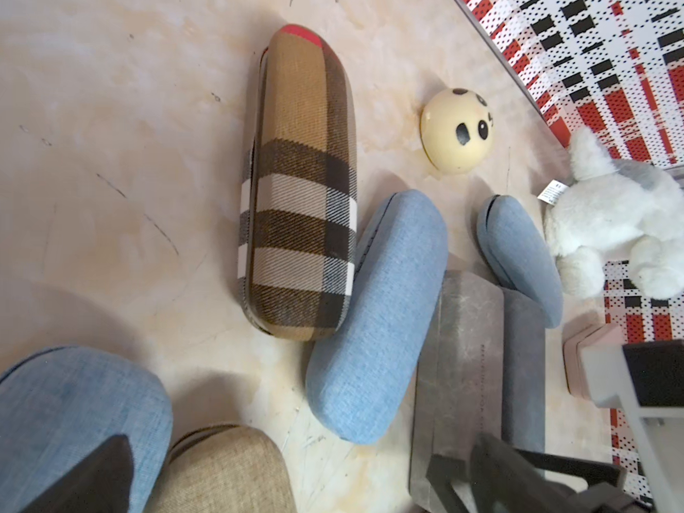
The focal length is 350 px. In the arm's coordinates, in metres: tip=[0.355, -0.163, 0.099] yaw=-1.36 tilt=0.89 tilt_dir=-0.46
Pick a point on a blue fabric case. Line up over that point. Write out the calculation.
Blue fabric case: pixel (360, 367)
Spot straight below the gripper: (185, 400)
Offset right in the image ≈ 0.080 m
Offset up in the image ≈ 0.011 m
Image right, in the arm's axes = (cos(yaw), sin(yaw)) = (cos(-1.36), sin(-1.36)) = (0.209, -0.978)
Image up, in the arm's axes = (-sin(yaw), cos(yaw)) = (0.978, 0.209)
Move = offset right × image right + offset up × image up = 0.080 × (0.209, -0.978) + 0.011 × (0.978, 0.209) = (0.027, -0.076) m
New position = tip + move = (0.355, -0.163) + (0.027, -0.076) = (0.382, -0.239) m
Length of the move = √(0.027² + (-0.076)²) = 0.081 m
Lined up before moving (within 0.02 m)? 0.081 ≥ 0.02, so no
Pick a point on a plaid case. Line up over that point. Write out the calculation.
Plaid case: pixel (298, 204)
Spot straight below the gripper: (185, 400)
Offset right in the image ≈ 0.033 m
Offset up in the image ≈ 0.085 m
Image right, in the arm's axes = (cos(yaw), sin(yaw)) = (cos(-1.36), sin(-1.36)) = (0.209, -0.978)
Image up, in the arm's axes = (-sin(yaw), cos(yaw)) = (0.978, 0.209)
Move = offset right × image right + offset up × image up = 0.033 × (0.209, -0.978) + 0.085 × (0.978, 0.209) = (0.090, -0.015) m
New position = tip + move = (0.355, -0.163) + (0.090, -0.015) = (0.445, -0.178) m
Length of the move = √(0.090² + (-0.015)²) = 0.091 m
Lined up before moving (within 0.02 m)? 0.091 ≥ 0.02, so no
